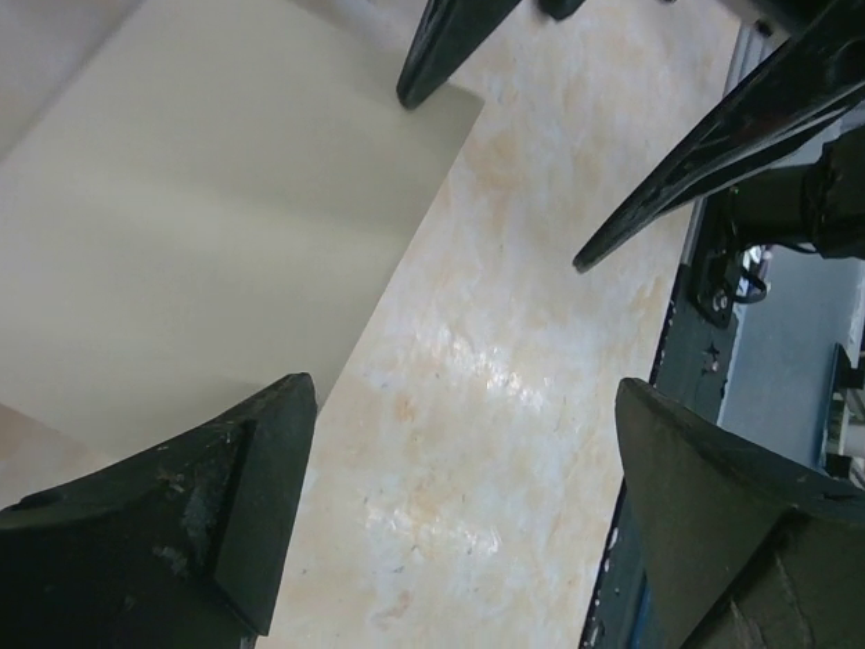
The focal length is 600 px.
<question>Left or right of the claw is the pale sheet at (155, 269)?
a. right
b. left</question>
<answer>b. left</answer>
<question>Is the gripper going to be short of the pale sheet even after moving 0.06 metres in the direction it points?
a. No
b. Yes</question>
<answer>a. No</answer>
